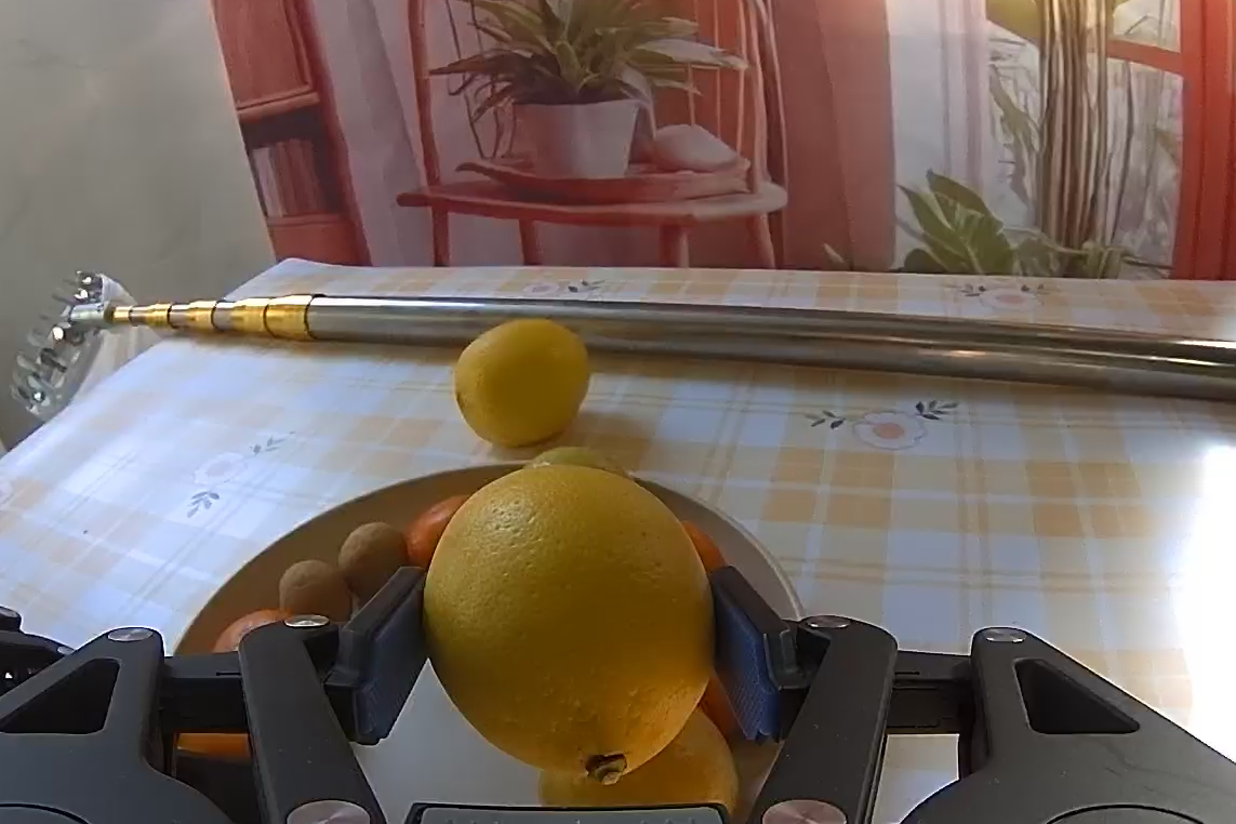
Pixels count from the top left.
Is the large yellow lemon at (571, 619)'s width under 6.7 cm? Return a boolean. -> true
What's the depth of the large yellow lemon at (571, 619) in this frame? -> Around 11.1 cm.
